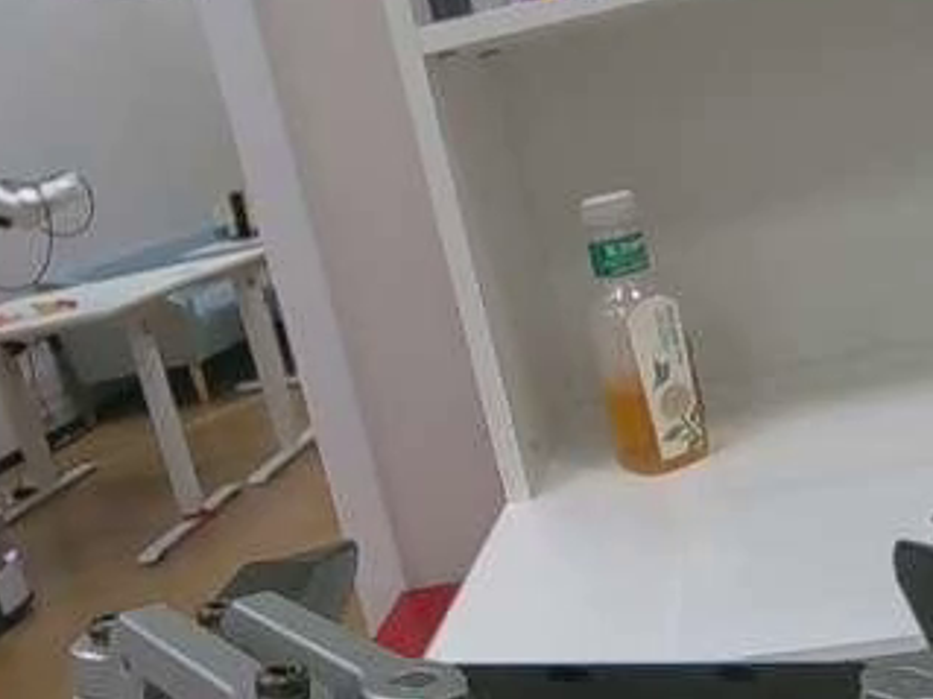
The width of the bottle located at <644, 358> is six centimetres.
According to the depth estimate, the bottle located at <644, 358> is eighty centimetres from the camera.
